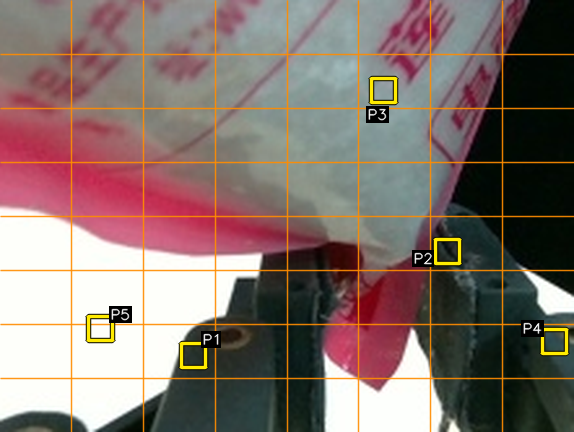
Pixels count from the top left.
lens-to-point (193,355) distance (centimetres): 6.6
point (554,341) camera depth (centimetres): 6.5
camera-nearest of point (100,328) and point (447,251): point (447,251)
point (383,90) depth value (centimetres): 6.5
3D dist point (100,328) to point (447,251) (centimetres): 14.2
